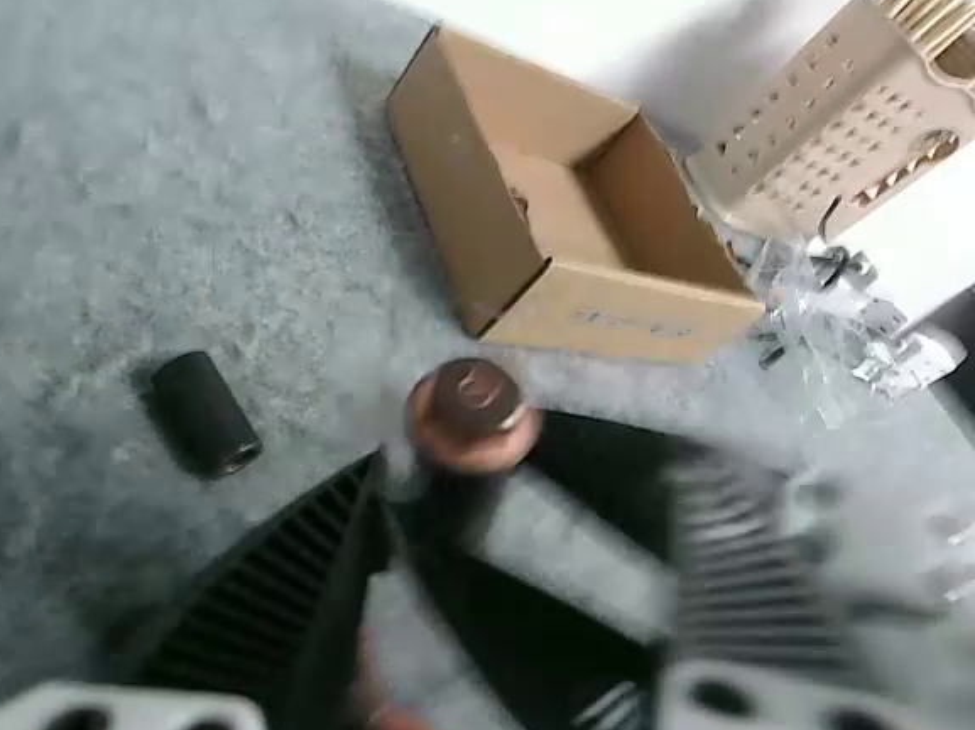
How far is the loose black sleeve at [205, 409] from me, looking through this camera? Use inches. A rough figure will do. 8 in
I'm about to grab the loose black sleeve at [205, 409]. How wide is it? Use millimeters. 22 mm
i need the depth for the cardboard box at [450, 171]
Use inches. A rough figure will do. 13 in
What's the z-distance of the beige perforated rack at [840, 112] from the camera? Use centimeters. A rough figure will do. 55 cm
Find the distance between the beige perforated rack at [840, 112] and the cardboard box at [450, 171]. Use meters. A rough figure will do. 0.37 m
